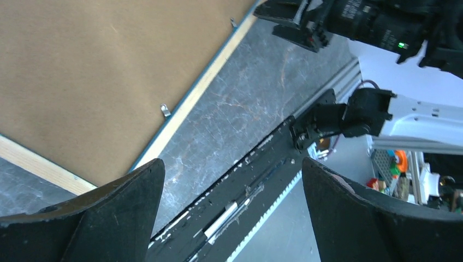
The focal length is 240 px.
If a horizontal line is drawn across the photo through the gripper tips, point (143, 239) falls below it.
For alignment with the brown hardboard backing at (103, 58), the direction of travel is left.
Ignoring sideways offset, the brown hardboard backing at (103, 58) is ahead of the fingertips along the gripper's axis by 5.5 in.
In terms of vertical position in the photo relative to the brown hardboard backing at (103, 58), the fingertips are further down.
